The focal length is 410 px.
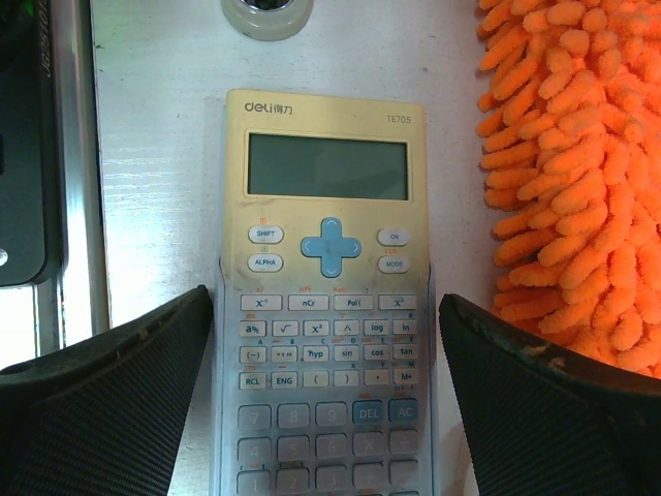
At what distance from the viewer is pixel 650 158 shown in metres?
0.15

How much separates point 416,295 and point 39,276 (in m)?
0.13

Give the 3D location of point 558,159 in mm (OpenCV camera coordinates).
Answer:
(83, -34, 148)

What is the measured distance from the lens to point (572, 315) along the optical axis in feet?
0.47

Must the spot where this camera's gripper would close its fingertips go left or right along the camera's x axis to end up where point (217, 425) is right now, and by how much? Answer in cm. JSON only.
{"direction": "left", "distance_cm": 3.6}

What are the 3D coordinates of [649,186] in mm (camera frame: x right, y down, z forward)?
(118, -24, 149)

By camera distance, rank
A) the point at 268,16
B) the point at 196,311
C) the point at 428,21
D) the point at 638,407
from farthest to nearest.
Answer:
the point at 428,21 → the point at 268,16 → the point at 196,311 → the point at 638,407

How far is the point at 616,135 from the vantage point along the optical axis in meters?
0.15

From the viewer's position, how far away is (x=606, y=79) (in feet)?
0.48

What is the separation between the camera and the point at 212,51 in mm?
164

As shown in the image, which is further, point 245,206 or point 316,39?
point 316,39

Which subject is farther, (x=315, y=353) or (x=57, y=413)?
(x=315, y=353)

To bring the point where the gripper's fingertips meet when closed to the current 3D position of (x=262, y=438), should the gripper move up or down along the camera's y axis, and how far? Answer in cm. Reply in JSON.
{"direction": "down", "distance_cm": 4.4}

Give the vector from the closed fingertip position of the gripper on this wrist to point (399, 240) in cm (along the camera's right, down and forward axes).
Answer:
(2.7, -2.2, 0.0)

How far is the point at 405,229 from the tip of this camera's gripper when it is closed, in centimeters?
3.9

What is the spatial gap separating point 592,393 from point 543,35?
0.14 metres

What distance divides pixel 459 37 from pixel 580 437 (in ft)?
0.57

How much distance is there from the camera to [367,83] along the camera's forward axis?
6.82 inches

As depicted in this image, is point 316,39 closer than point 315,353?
No

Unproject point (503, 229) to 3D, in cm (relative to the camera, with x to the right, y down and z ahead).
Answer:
(6.8, -0.9, 15.9)

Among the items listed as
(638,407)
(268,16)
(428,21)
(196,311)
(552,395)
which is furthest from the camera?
(428,21)

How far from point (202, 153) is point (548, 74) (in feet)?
0.44

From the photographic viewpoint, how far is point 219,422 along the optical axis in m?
0.14

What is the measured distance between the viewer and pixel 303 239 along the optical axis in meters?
0.14

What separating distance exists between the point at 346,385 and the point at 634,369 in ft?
0.32

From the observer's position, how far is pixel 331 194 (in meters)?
0.15

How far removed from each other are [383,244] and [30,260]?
12.1 cm
